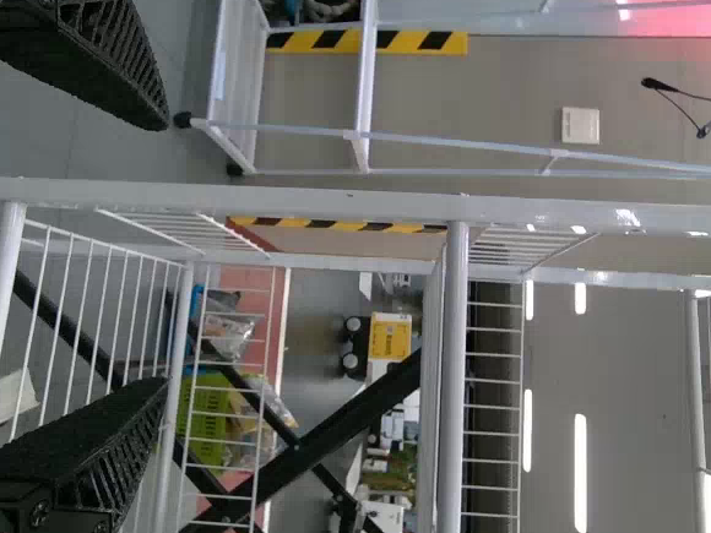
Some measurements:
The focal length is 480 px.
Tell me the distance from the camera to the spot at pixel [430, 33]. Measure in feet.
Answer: around 5.5ft
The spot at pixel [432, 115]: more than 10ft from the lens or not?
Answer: nope
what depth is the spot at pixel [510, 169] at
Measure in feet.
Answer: around 5.1ft
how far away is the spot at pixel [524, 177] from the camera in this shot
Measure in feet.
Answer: around 5.1ft
